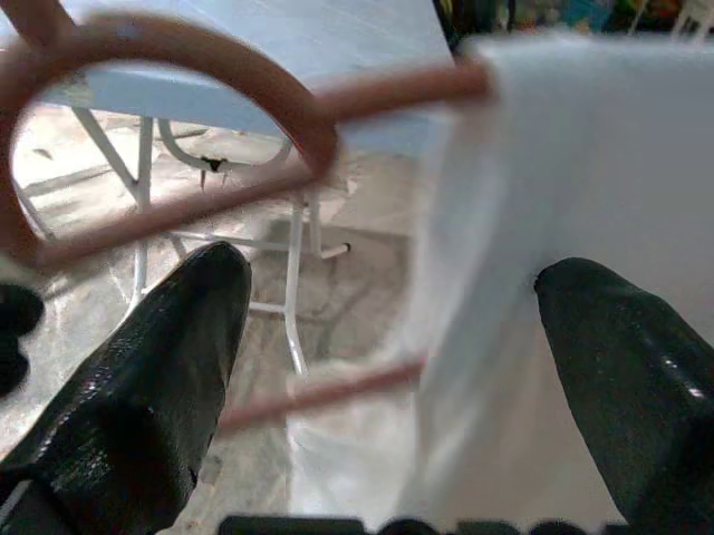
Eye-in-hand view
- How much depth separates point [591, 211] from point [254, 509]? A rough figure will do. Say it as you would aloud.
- seventy-three centimetres
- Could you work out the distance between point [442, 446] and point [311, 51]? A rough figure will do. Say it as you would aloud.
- fifty-one centimetres
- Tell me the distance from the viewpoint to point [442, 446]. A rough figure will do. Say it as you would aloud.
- twelve centimetres
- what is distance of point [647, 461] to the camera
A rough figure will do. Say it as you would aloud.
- seven centimetres
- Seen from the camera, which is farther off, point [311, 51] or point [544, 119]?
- point [311, 51]
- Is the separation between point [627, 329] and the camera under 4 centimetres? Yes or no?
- no
